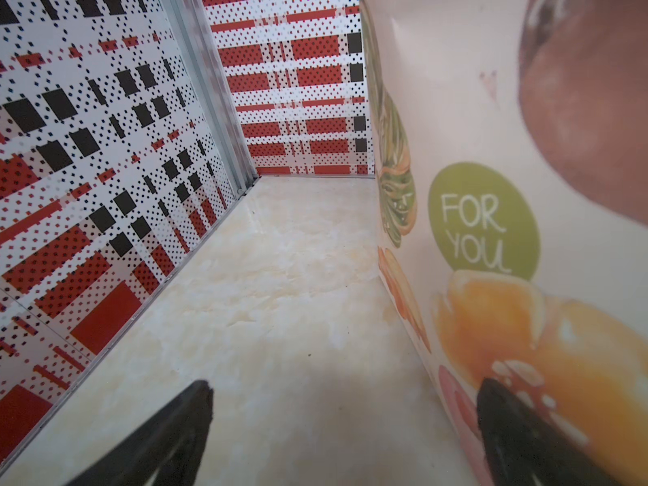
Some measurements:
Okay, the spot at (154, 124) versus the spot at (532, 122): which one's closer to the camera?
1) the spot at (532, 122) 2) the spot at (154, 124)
1)
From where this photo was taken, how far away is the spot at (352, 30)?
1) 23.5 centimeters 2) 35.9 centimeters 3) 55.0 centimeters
2)
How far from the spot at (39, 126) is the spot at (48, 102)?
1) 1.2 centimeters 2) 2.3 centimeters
2)
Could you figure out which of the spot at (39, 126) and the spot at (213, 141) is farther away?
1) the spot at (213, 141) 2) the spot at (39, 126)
1)
